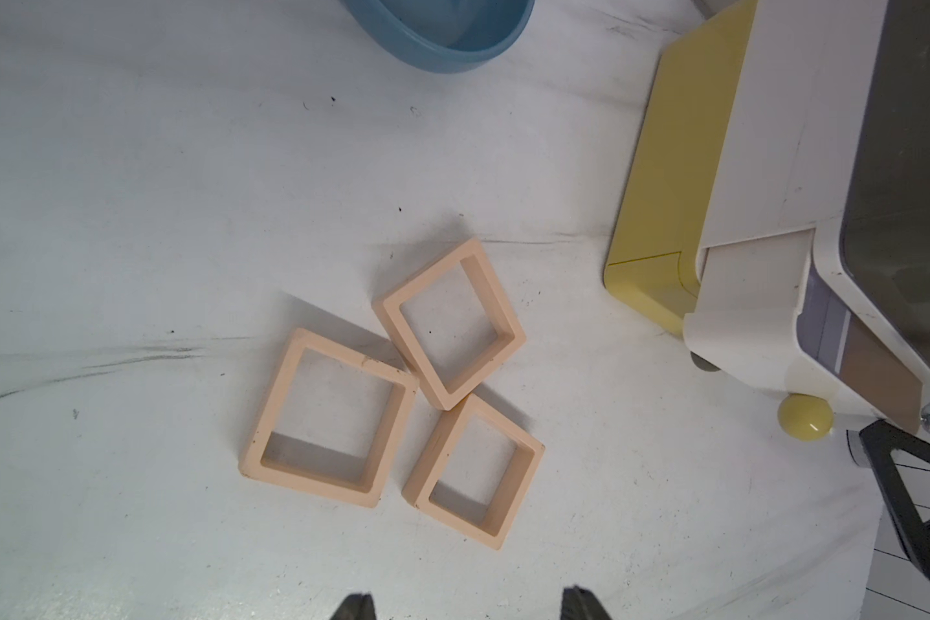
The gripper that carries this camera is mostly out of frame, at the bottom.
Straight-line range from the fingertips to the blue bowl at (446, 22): 272 mm.
